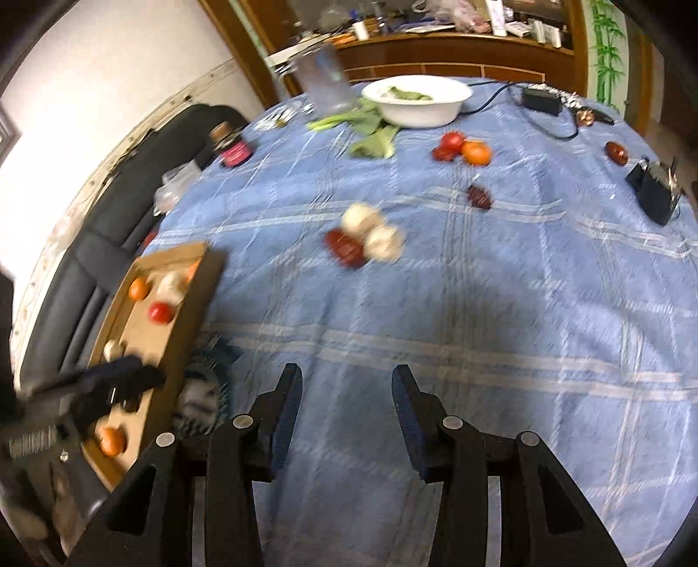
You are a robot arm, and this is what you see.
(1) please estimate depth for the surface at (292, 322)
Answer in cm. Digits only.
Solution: 22.1
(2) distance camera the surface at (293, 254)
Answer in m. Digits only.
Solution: 0.259
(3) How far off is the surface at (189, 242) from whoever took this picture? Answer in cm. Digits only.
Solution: 35.2
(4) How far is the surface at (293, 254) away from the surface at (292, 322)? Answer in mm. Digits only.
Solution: 75
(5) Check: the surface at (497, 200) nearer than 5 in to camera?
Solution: nope
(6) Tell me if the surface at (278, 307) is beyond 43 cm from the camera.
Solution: nope
